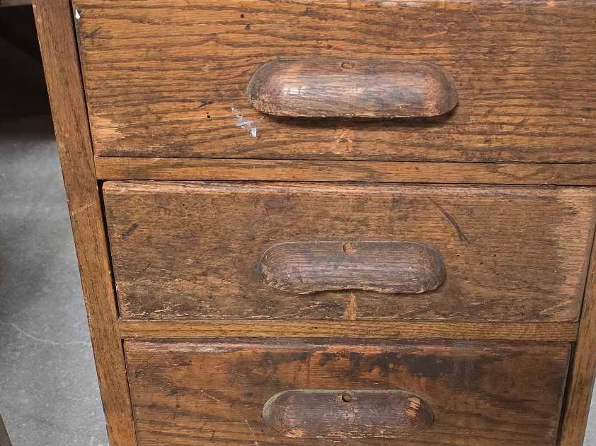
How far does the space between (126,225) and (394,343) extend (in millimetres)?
246

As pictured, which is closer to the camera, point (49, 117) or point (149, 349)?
point (149, 349)

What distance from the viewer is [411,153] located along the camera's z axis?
66 centimetres

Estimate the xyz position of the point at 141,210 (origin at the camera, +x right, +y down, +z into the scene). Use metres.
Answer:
(-0.12, -0.01, 0.70)

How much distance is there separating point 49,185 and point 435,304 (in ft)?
3.37

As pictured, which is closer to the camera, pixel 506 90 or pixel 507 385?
pixel 506 90

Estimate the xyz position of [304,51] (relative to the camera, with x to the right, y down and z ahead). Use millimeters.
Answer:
(4, -118, 619)

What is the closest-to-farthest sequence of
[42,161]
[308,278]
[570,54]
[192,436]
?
[570,54]
[308,278]
[192,436]
[42,161]

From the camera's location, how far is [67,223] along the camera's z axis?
1527 mm

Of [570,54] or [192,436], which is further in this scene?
[192,436]

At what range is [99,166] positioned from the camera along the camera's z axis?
0.68 meters

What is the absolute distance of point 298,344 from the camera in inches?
31.0

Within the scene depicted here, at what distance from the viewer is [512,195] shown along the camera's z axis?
0.68m

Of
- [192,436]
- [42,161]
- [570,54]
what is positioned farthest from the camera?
[42,161]

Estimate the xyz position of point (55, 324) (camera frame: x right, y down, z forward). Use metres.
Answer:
(-0.34, 0.14, 1.33)

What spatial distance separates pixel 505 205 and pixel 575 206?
0.18ft

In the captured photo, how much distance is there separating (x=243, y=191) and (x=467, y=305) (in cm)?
21

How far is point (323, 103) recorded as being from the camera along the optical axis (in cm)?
62

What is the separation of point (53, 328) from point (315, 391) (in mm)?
614

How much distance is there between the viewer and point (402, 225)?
27.6 inches

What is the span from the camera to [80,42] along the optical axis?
62cm

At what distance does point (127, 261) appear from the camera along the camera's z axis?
2.40 feet

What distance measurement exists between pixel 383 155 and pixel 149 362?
29 centimetres
